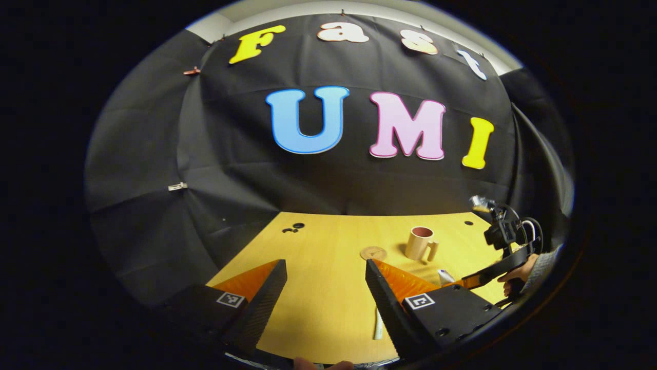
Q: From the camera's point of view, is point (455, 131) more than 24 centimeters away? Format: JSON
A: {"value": true}
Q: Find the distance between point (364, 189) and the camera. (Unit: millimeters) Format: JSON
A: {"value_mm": 715}
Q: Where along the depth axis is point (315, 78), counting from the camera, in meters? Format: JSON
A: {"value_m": 0.516}
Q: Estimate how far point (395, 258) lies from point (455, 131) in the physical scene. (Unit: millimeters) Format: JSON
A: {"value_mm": 683}
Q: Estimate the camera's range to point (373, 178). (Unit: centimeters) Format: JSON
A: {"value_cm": 68.8}
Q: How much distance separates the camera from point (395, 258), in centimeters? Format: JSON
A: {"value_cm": 44.5}
